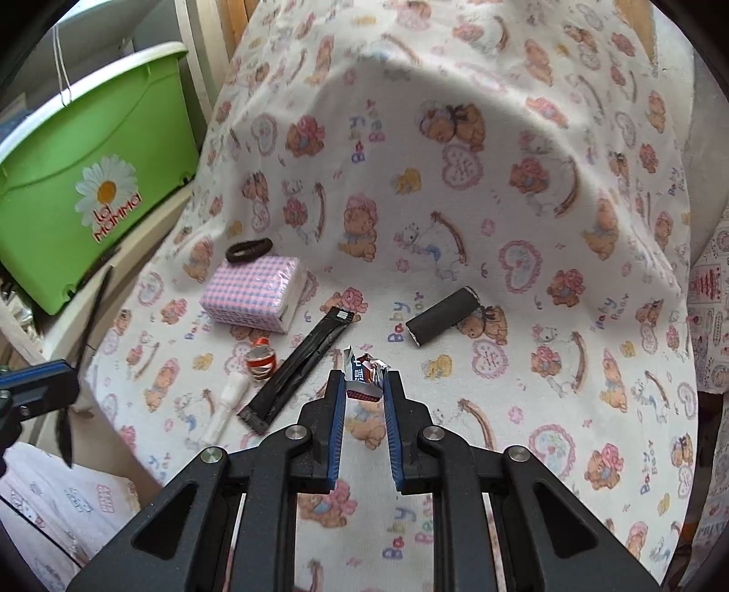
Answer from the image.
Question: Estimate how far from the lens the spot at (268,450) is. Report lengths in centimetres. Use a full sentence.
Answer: The camera sees the spot at (268,450) at a depth of 7 centimetres.

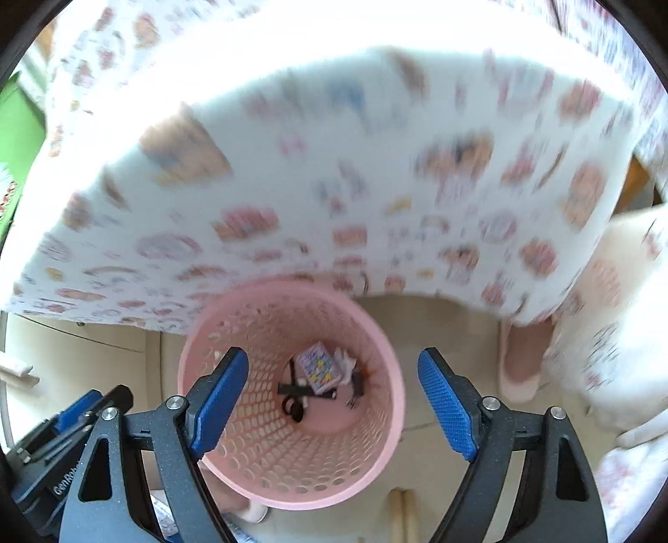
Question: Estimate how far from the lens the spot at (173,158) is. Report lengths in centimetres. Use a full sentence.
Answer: The camera sees the spot at (173,158) at a depth of 6 centimetres.

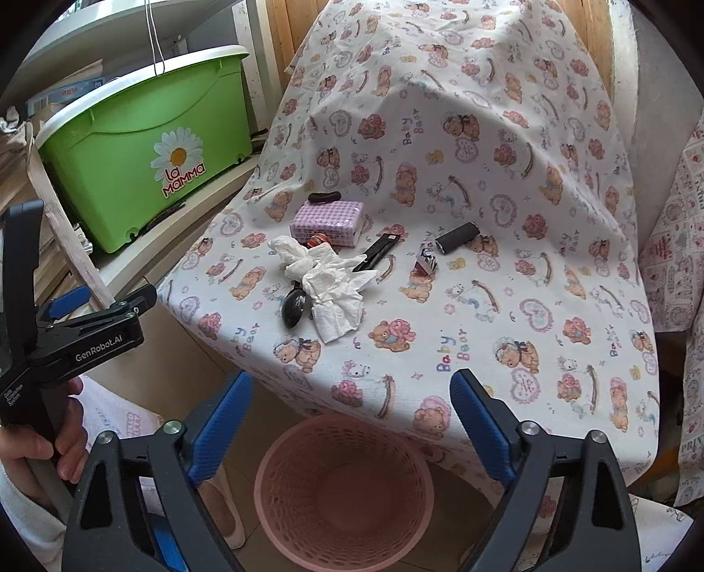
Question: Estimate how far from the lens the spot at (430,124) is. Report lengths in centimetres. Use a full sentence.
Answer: The camera sees the spot at (430,124) at a depth of 23 centimetres.

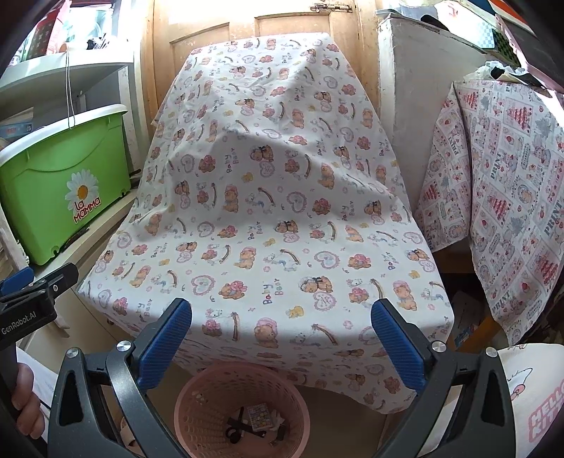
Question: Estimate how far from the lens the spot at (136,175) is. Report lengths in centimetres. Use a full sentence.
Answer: The camera sees the spot at (136,175) at a depth of 56 centimetres.

